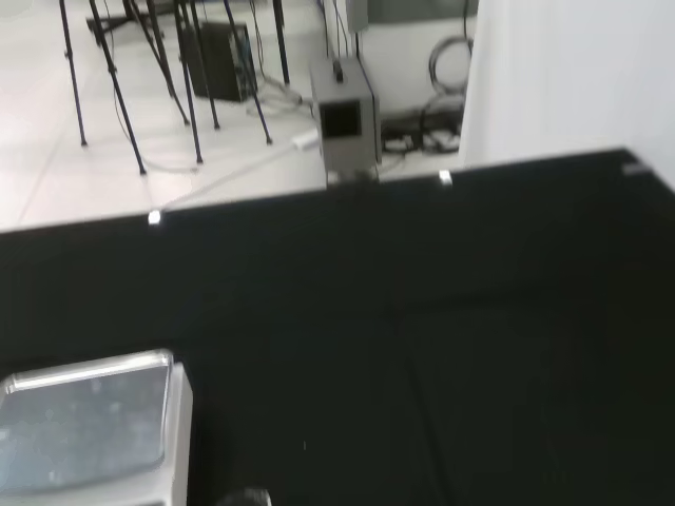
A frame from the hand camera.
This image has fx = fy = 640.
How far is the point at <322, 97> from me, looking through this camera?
approx. 2.20m
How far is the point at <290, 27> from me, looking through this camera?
approx. 3.86m
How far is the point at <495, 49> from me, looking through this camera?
approx. 1.63m
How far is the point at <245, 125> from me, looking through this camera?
approx. 2.93m
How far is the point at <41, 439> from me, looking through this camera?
approx. 0.62m
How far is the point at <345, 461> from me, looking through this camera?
approx. 0.66m
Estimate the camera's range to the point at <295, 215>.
approx. 1.04m
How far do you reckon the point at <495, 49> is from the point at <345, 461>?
approx. 1.27m
